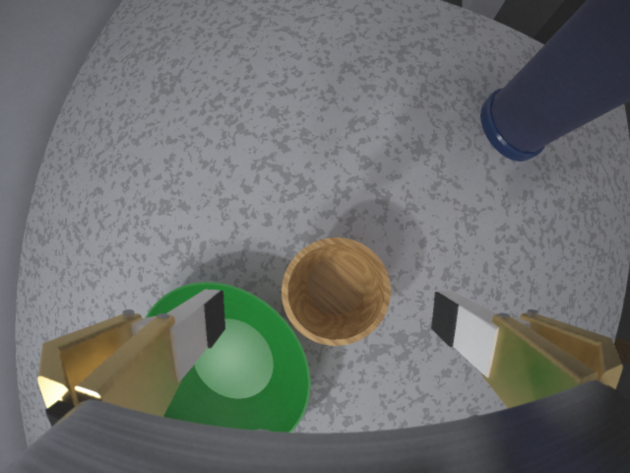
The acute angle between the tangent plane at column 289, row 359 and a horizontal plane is 49°.
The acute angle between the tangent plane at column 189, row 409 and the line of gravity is 40°.
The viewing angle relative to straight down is 5°.
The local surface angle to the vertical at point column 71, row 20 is 0°.
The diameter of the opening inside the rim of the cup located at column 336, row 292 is 75 mm.
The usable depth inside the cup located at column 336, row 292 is 59 mm.
